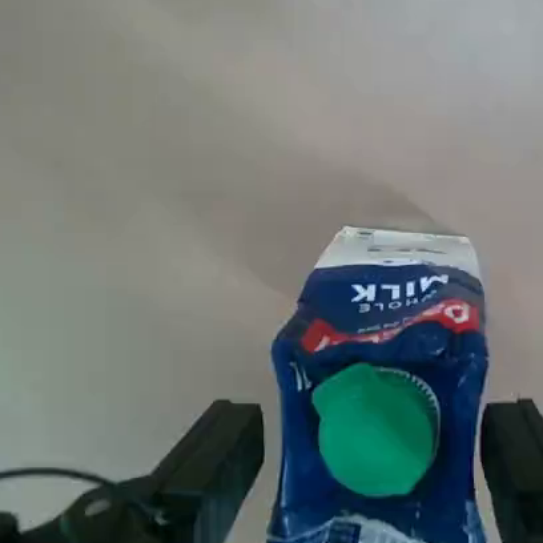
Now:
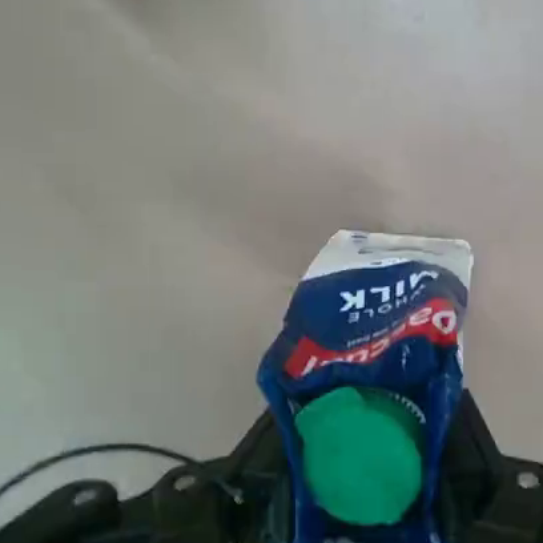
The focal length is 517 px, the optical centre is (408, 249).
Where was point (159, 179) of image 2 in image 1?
[154, 152]
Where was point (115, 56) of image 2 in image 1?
[107, 9]
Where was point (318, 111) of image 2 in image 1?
[337, 76]
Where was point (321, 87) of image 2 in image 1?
[341, 48]
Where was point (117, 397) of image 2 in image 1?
[104, 398]
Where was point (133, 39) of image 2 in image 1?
out of view
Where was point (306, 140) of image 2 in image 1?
[323, 110]
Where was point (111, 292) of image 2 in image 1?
[98, 280]
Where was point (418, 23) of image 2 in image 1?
out of view
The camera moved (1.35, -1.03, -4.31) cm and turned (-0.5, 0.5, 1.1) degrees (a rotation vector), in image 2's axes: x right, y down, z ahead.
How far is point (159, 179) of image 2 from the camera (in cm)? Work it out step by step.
Same point in image 1: (154, 152)
Lens distortion: small
Without the rotation = (154, 152) rotated by (0.5, -0.5, -1.1) degrees = (146, 152)
Shift in y = 152 − 179 = -27 px
Pixels from centre = 152 − 249 = -97 px
Depth = (focal length × move down − pixels from centre × move ahead) / shift = (517 × (-1.03) − (-97) × (-4.31)) / (-27) = (-532.51 − 418.07) / (-27) = -950.58 / (-27) = 35.2 cm
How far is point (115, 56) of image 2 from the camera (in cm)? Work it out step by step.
Same point in image 1: (107, 9)
Lens distortion: small
Without the rotation = (107, 9) rotated by (0.5, -0.5, -1.1) degrees = (95, 8)
Shift in y = 8 − 56 = -48 px
Pixels from centre = 8 − 249 = -241 px
Depth = (focal length × move down − pixels from centre × move ahead) / shift = (517 × (-1.03) − (-241) × (-4.31)) / (-48) = (-532.51 − 1038.71) / (-48) = -1571.22 / (-48) = 32.7 cm
